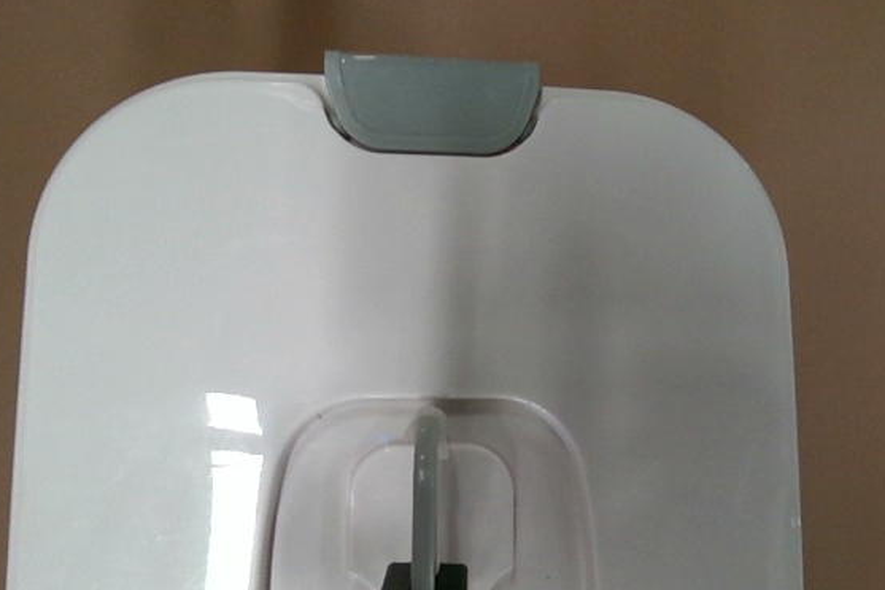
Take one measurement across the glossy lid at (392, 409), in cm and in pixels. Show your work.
Physical span ~ 24.1 cm
Opposite edges: (18, 409), (795, 409)
Apparent span = 795 - 18 = 777 px
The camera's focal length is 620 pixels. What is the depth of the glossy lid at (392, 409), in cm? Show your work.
Depth = focal length * physical span / apparent span = 620 * 24.1 / 777 = 19.2 cm
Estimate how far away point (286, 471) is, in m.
0.20
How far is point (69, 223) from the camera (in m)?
0.19
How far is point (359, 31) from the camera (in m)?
0.35
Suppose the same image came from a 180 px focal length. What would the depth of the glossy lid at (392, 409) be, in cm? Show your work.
Depth = focal length * physical span / apparent span = 180 * 24.1 / 777 = 5.6 cm
